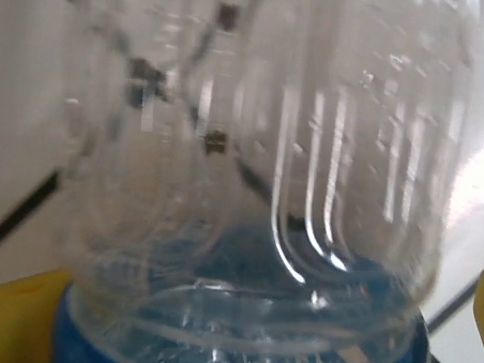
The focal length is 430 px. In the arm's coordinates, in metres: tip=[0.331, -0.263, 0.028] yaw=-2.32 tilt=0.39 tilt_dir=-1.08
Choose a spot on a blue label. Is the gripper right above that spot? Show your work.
Blue label: pixel (252, 319)
Spot straight below the gripper: (285, 278)
Gap right in the picture ≈ -0.007 m
Gap up in the picture ≈ -0.005 m
Picture right, in the arm's axes = (cos(yaw), sin(yaw)) = (cos(-2.32), sin(-2.32)) = (-0.681, -0.732)
Picture up, in the arm's axes = (-sin(yaw), cos(yaw)) = (0.732, -0.681)
Move = gap right × picture right + gap up × picture up = -0.007 × (-0.681, -0.732) + (-0.005) × (0.732, -0.681) = (0.001, 0.009) m
Goal = tip + move = (0.331, -0.263) + (0.001, 0.009) = (0.332, -0.254) m
Distance to move = √(0.001² + 0.009²) = 0.009 m
Lined up (within 0.02 m)? 0.009 < 0.02, so yes
